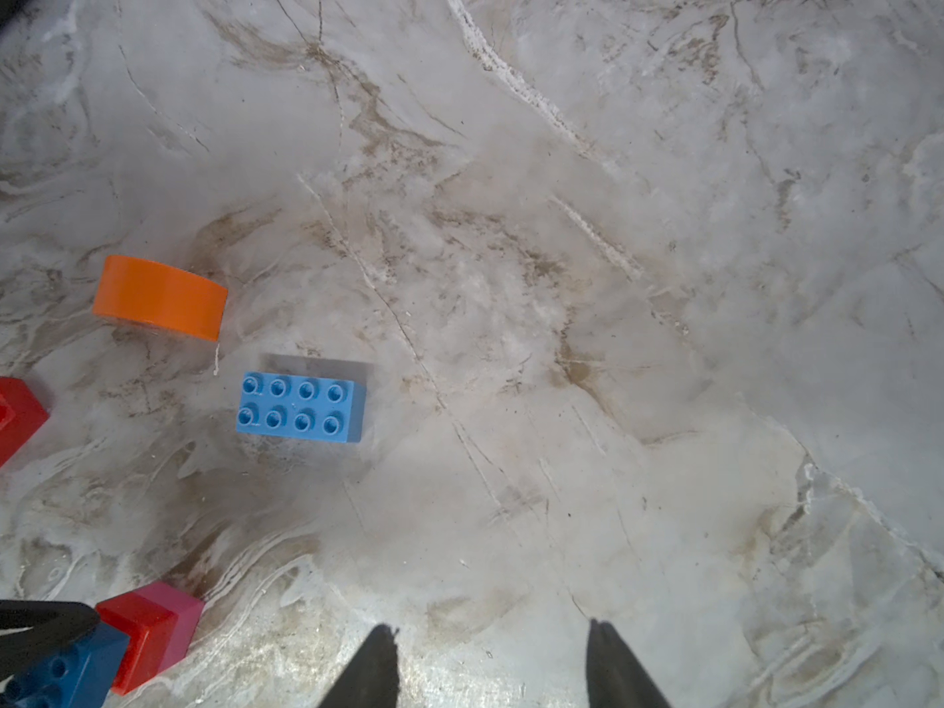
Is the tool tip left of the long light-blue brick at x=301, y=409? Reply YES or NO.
NO
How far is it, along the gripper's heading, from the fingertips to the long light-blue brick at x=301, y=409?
15.1 cm
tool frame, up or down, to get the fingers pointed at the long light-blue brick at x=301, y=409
down
